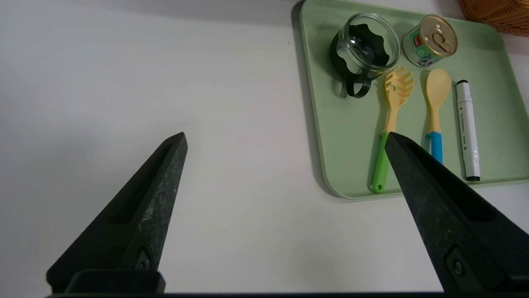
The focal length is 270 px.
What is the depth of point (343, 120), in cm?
32.8
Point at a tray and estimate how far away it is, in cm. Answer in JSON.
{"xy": [349, 117], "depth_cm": 33.2}
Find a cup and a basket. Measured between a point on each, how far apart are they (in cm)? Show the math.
Cup: pixel (355, 65), depth ≈ 30.6 cm
Basket: pixel (504, 13), depth ≈ 40.9 cm
Difference in the image plane ≈ 28.9 cm
Depth difference = 40.9 - 30.6 = 10.3 cm
Straight-line distance = √(difference in the image plane² + depth difference²) = √(28.9² + 10.3²) = 30.7 cm
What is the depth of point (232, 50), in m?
0.309
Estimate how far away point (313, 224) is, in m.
0.288
